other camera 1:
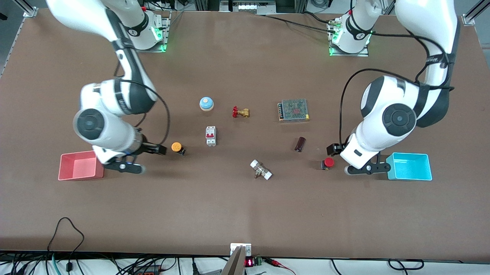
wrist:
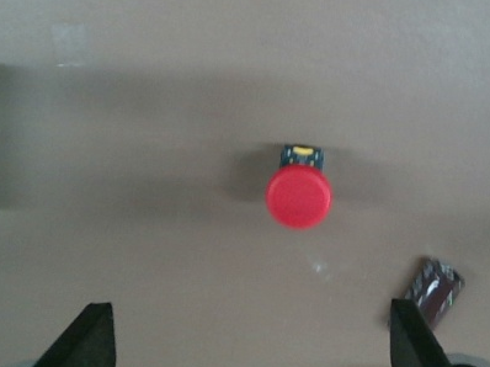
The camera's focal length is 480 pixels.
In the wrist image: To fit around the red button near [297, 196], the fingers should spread 1.5 inches.
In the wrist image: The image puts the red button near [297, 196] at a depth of 10.8 inches.
